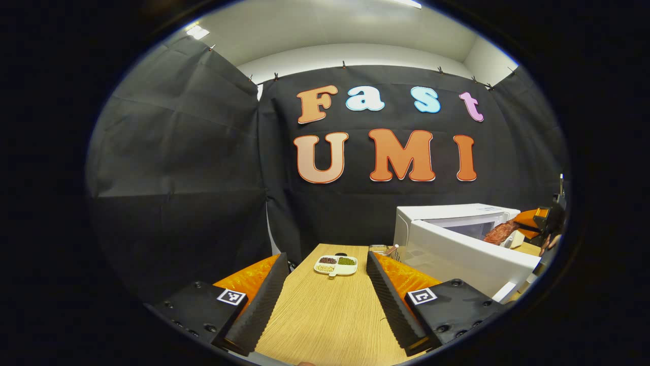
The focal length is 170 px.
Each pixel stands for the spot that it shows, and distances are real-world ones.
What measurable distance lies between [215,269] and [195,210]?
0.31m

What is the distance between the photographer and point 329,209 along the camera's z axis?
2.959 feet

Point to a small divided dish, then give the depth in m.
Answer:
(336, 265), 0.561 m

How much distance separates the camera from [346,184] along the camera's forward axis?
0.86 meters

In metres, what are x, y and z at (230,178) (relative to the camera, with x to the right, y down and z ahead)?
(-0.477, -0.041, 0.721)

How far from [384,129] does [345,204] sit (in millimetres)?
518

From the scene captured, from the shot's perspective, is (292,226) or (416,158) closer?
(416,158)

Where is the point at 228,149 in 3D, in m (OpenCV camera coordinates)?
(-0.506, -0.214, 0.720)

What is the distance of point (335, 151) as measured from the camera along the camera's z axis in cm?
87.4

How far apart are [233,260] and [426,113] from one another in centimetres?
138.6

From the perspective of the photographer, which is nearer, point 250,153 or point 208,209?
point 208,209

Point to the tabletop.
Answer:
[330, 315]

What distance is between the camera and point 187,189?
45.7 centimetres

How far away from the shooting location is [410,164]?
76.6 cm

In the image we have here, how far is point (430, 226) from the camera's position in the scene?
303mm

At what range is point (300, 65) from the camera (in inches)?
38.80

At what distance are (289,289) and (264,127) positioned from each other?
1080mm

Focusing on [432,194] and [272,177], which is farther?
[272,177]

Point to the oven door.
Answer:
(467, 254)

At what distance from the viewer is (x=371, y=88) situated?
839 millimetres
